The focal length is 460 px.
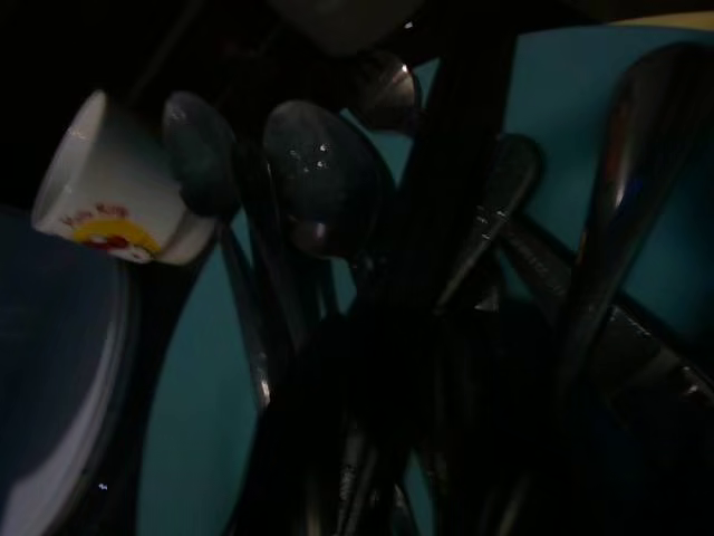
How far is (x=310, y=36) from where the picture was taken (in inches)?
8.21

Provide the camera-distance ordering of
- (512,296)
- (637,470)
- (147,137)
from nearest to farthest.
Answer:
(637,470), (512,296), (147,137)

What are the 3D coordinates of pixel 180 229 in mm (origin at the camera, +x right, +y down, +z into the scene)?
(-91, -19, 240)

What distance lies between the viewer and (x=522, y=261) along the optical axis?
0.098 m

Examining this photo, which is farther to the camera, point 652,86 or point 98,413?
point 98,413

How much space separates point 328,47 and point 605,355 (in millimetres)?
178

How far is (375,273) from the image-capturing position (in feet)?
0.382

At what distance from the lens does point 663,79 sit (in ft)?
0.283

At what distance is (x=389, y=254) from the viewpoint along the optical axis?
10.4 cm

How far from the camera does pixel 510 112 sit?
112 mm

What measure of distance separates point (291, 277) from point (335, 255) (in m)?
0.015

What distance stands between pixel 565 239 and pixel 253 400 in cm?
9.4

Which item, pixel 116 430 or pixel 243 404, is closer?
pixel 243 404

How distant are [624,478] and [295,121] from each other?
0.119 m

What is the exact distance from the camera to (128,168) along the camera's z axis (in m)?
0.216

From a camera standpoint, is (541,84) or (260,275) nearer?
(541,84)

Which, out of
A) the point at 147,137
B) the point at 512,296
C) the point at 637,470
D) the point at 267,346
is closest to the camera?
the point at 637,470

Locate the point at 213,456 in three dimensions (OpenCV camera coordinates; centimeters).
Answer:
(-4.5, 6.1, 14.5)

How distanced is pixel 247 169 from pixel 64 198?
0.118 meters

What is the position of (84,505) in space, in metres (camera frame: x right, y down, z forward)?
(-0.151, 0.136, 0.255)

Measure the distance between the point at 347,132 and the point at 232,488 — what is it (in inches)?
4.44

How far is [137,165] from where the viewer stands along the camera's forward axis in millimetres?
219

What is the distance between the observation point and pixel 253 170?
0.143 meters
